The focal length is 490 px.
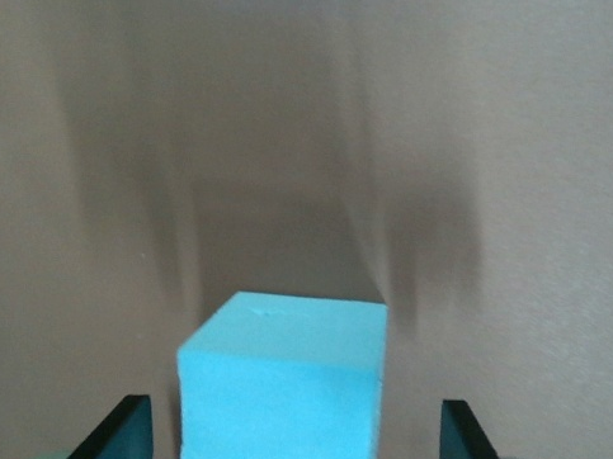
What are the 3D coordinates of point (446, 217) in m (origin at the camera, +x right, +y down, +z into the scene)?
(0.051, -0.004, 0.179)

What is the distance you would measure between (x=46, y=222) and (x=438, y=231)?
0.170 meters

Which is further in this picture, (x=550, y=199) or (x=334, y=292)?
(x=334, y=292)

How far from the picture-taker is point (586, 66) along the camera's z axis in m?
0.159

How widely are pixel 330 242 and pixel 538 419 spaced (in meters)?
0.105

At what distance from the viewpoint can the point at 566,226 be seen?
6.65 inches

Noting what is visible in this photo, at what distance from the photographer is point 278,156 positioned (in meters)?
0.191

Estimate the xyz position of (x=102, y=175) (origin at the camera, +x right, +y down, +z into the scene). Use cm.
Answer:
(-8.6, -2.3, 21.2)

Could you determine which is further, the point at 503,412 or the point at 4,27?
the point at 4,27

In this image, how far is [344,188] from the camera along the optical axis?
187 mm

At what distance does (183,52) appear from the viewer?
193mm

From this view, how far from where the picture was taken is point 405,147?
179 millimetres

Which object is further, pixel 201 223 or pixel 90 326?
pixel 90 326

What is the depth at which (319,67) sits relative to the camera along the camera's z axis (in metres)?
0.181

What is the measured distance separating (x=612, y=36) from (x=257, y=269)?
15.1 centimetres

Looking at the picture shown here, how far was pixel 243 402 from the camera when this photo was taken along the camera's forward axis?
142mm

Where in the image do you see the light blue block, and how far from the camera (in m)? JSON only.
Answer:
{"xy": [281, 430], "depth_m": 0.140}

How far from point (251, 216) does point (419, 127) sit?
0.241 ft
